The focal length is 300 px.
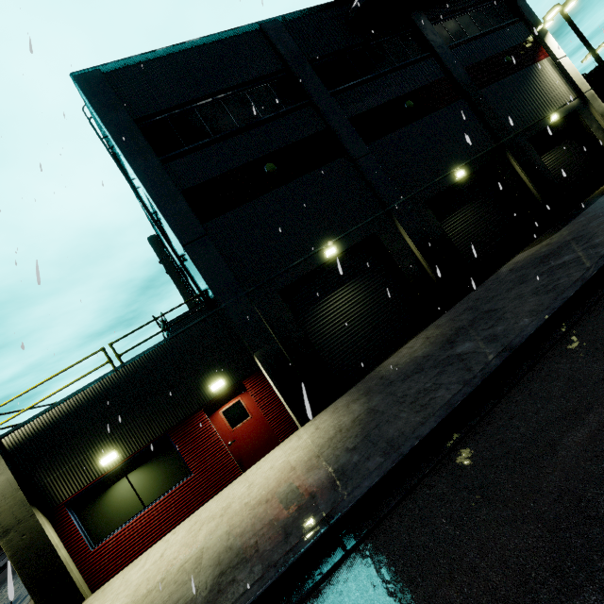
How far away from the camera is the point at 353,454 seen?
255 inches

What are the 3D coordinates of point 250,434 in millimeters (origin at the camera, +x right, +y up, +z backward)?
(-1710, -4408, -10039)

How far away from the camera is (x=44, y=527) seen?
8.12m

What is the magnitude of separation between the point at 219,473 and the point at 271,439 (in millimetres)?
1865

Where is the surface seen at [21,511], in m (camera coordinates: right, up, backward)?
(-7.49, -5.58, -8.05)

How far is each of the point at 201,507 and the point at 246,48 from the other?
57.9ft

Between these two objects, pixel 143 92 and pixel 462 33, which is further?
pixel 462 33

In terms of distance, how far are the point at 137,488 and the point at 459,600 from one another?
9.18 metres

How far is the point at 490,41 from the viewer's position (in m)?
17.0

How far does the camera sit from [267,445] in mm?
10086

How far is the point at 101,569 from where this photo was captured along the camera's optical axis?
835 centimetres

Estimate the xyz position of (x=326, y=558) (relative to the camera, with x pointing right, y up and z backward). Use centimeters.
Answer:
(36, -388, -457)

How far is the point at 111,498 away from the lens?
884 cm

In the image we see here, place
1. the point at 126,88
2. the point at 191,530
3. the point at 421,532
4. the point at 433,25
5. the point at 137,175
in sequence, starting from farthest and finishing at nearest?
the point at 433,25 > the point at 126,88 > the point at 137,175 > the point at 191,530 > the point at 421,532

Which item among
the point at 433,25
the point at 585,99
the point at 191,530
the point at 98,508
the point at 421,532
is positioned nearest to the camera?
the point at 421,532

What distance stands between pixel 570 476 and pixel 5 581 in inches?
1174

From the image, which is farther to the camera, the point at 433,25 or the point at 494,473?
the point at 433,25

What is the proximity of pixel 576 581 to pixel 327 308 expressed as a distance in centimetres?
954

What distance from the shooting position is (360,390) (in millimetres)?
9953

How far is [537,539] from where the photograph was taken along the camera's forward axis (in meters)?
3.16

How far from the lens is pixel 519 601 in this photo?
110 inches

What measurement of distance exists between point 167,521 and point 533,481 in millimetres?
9583

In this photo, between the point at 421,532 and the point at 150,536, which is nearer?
the point at 421,532
